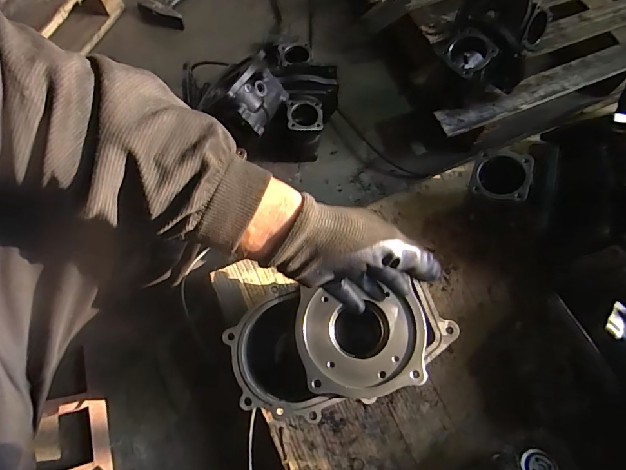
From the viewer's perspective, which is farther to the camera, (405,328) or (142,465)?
(142,465)

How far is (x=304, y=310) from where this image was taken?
477mm

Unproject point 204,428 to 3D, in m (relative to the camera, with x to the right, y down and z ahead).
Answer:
(-0.190, 0.338, 0.690)

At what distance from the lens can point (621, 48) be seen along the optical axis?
889 millimetres

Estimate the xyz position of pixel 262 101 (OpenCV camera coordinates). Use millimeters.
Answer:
(-94, -245, 723)

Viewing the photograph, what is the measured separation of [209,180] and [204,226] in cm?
3.6

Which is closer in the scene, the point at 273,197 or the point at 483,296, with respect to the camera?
the point at 273,197

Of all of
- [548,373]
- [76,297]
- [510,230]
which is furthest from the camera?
[510,230]

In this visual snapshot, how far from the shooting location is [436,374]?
0.60 meters

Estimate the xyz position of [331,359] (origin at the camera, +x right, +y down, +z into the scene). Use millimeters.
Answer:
(21, 147, 467)

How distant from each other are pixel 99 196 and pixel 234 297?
37.1cm

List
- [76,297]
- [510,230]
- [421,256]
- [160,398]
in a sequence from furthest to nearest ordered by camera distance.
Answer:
[160,398] → [510,230] → [76,297] → [421,256]

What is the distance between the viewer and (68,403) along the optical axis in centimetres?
65.2

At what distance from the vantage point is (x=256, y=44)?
95.6 cm

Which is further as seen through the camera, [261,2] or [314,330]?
[261,2]

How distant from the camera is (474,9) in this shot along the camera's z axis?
835 millimetres

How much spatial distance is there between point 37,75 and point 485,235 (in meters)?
0.63

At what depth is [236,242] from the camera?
0.964ft

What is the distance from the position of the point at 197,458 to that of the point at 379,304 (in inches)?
17.41

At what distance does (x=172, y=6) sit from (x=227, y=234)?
96.3 centimetres

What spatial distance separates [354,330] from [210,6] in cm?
92.5

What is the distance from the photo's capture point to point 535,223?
0.61 meters

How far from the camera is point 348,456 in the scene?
560 mm
